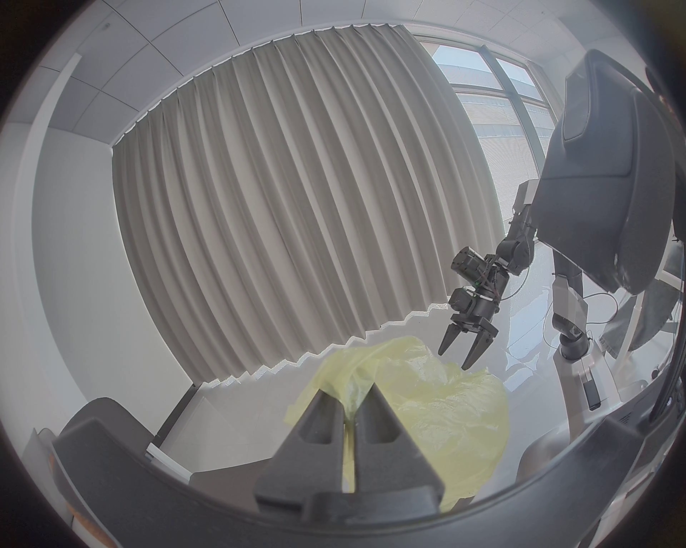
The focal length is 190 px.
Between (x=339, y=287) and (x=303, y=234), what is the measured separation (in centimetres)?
47.4

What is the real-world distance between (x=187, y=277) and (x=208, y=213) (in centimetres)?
55.8

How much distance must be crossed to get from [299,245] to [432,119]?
151.5 cm

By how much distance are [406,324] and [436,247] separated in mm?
691

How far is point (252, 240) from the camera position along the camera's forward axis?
1301mm

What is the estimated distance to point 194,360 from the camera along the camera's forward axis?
1418 mm

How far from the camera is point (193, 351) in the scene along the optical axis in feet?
4.603

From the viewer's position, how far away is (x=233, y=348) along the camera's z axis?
1394mm

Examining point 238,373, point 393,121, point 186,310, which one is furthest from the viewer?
point 238,373

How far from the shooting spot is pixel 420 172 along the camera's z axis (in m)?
1.287

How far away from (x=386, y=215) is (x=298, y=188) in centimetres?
67.8

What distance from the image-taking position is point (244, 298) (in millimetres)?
1387

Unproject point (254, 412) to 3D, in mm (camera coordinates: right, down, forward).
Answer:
(-625, 990, 1048)

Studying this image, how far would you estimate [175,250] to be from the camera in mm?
1207

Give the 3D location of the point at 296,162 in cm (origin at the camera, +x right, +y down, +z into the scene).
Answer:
(-32.8, -79.0, 116.1)

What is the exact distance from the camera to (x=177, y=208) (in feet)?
3.777

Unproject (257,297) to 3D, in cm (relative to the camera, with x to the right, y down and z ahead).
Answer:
(-65.6, 18.0, 134.5)

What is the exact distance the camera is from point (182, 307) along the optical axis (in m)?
1.307

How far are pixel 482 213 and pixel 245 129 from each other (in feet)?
6.797

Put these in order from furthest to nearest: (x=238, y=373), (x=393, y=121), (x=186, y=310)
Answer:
(x=238, y=373) > (x=186, y=310) > (x=393, y=121)

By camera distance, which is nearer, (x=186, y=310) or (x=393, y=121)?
(x=393, y=121)

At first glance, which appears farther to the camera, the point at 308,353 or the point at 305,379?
the point at 308,353
